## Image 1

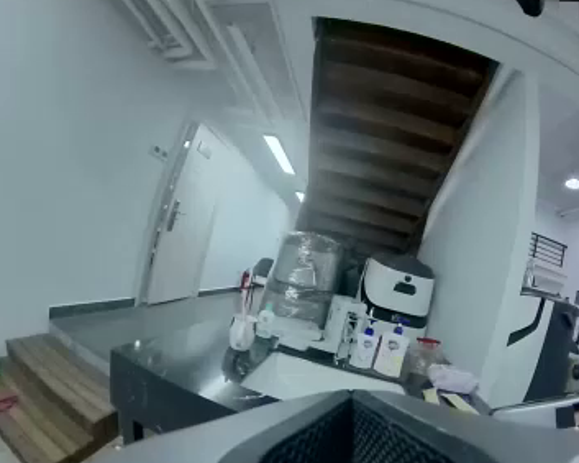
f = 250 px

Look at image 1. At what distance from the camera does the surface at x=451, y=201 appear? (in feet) 6 feet.
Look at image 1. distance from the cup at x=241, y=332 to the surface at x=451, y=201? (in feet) 7 feet.
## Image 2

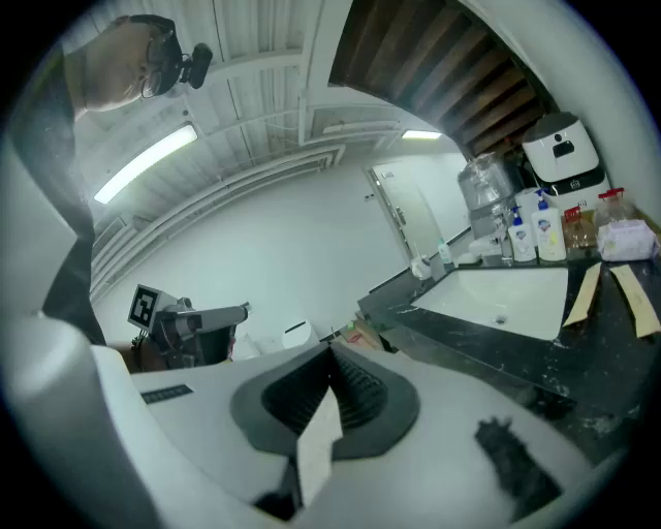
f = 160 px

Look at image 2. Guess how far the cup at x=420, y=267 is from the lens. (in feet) 2 feet.
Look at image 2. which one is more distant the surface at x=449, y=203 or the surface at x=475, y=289 The surface at x=449, y=203.
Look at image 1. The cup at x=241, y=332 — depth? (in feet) 2 feet.
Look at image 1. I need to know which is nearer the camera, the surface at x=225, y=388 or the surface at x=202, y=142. The surface at x=225, y=388.
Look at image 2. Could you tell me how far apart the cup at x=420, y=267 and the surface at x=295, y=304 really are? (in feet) 6 feet.
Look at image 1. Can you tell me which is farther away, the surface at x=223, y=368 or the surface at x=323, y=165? The surface at x=323, y=165.
